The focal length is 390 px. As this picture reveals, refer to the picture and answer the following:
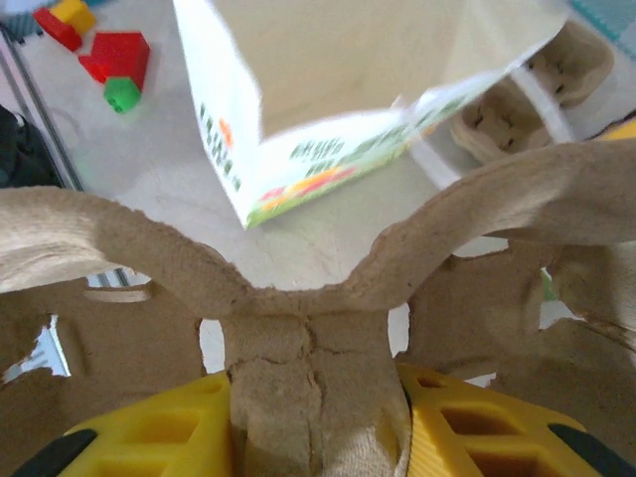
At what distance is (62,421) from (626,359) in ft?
0.491

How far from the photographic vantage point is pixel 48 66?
551 mm

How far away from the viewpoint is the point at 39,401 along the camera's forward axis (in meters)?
0.100

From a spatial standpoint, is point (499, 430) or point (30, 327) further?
point (30, 327)

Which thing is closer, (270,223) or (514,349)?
(514,349)

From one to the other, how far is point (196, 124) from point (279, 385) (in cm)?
50.2

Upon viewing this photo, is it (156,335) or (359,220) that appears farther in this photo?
(359,220)

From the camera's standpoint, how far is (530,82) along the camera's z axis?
44.2 cm

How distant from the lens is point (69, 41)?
544 mm

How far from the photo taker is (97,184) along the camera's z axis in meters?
0.489

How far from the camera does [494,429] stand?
68 millimetres

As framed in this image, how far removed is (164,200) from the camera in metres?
0.479

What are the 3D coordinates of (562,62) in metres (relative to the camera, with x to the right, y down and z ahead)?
(0.314, -0.224, 0.487)

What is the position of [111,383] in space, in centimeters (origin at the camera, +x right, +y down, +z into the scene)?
(-5.3, 3.8, 10.3)

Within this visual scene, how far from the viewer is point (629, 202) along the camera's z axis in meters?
0.074

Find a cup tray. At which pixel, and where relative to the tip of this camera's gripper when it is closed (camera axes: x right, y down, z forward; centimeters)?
(298, 333), offset (-0.4, -1.9, -2.4)

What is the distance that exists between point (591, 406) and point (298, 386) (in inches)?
3.33

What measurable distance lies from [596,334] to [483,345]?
0.032 meters
